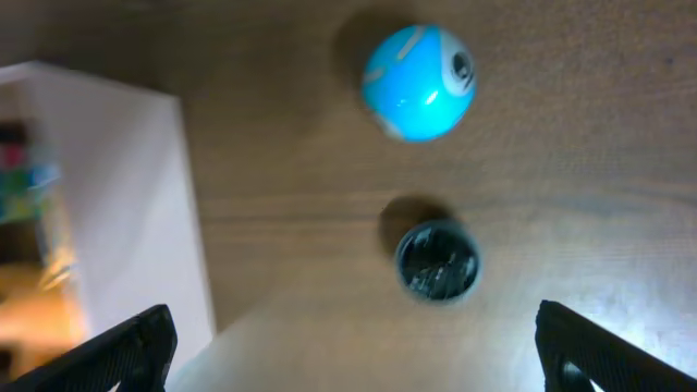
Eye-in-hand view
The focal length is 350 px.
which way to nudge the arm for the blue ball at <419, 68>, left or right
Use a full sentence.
The lateral correction needed for the blue ball at <419, 68> is to the right.
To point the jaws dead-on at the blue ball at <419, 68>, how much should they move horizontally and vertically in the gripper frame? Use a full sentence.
It's 35 mm to the right and 56 mm up in the gripper's frame.
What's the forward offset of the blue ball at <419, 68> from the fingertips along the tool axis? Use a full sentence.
Measured along the approach axis, the fingertips are short of the blue ball at <419, 68> by 108 mm.
